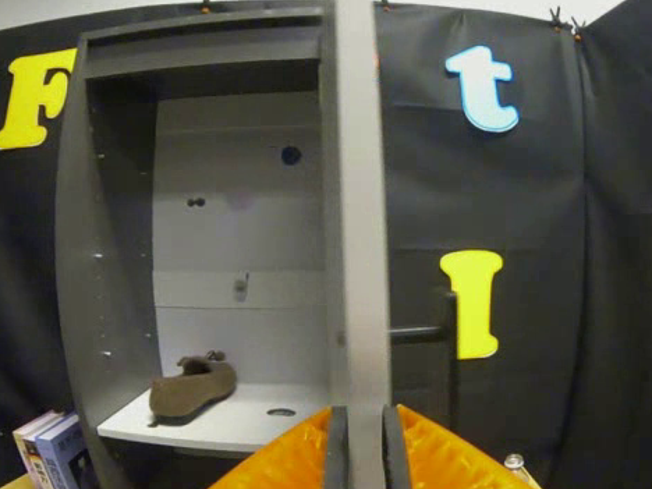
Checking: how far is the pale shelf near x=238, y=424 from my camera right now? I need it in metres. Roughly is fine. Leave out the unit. 0.59
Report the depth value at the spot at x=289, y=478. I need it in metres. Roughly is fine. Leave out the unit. 0.10
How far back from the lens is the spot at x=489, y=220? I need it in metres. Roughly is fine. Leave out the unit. 1.10
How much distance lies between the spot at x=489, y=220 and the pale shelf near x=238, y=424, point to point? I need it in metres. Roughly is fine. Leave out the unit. 0.82
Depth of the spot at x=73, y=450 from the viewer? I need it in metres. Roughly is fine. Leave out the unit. 0.66
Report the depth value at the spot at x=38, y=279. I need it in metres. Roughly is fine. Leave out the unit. 0.98
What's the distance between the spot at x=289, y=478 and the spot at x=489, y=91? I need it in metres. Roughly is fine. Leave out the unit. 1.22
